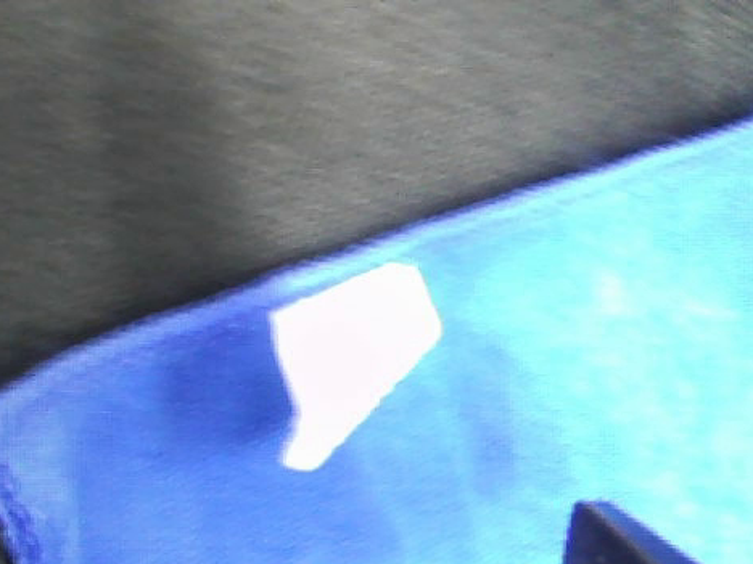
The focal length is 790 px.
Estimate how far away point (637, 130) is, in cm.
15.3
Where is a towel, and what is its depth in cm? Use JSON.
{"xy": [608, 322], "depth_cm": 15.1}
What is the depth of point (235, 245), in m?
0.130
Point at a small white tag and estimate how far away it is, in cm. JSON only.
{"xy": [351, 362], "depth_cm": 13.5}
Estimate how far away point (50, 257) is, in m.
0.122
